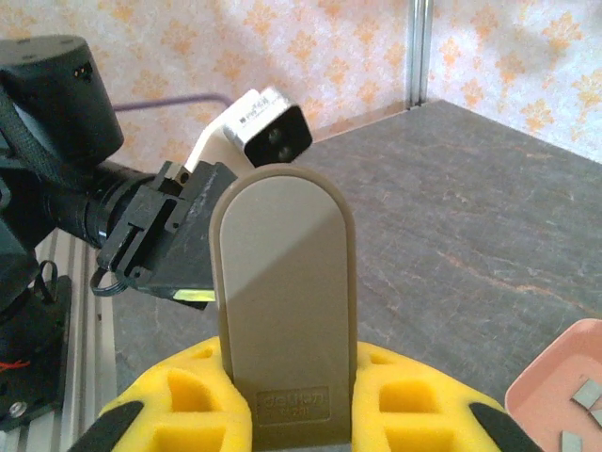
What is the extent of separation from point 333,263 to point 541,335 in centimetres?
36.7

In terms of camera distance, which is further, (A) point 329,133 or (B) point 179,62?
(A) point 329,133

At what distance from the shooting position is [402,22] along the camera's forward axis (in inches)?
29.44

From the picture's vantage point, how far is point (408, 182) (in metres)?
0.572

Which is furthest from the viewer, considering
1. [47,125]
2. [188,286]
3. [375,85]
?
[375,85]

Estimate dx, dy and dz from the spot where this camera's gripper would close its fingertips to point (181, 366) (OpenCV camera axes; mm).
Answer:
(-25, -6, -19)

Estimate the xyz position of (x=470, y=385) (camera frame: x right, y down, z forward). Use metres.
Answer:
(0.146, 0.143, 0.321)

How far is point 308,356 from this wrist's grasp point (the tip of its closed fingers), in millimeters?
22

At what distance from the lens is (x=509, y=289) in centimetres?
39.2

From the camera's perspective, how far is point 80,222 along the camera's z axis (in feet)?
0.717

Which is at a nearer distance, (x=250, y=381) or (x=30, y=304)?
(x=250, y=381)

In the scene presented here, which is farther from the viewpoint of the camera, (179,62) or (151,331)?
(179,62)

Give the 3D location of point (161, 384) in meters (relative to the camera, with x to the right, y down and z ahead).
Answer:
(-0.027, 0.030, 0.068)

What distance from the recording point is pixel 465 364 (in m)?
0.336

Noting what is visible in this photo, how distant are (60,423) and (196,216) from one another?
332mm

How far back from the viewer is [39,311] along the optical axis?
39.7 cm

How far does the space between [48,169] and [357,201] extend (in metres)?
0.416

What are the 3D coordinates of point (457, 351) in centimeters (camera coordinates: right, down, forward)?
(14.5, 12.2, 34.7)

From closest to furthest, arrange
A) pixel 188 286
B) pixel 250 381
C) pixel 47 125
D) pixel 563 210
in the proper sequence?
pixel 250 381, pixel 188 286, pixel 47 125, pixel 563 210

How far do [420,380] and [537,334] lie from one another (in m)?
0.353

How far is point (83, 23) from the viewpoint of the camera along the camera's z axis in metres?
0.534

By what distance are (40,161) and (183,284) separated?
4.77 inches

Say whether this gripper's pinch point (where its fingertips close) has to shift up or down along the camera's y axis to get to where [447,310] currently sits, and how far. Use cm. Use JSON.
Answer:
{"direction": "down", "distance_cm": 5.6}

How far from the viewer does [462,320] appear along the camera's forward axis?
0.372m

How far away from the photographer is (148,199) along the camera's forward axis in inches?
6.74

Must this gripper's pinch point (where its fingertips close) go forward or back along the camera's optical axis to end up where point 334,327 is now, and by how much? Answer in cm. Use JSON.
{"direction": "back", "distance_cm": 2.1}

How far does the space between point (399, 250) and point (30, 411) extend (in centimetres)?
42.2
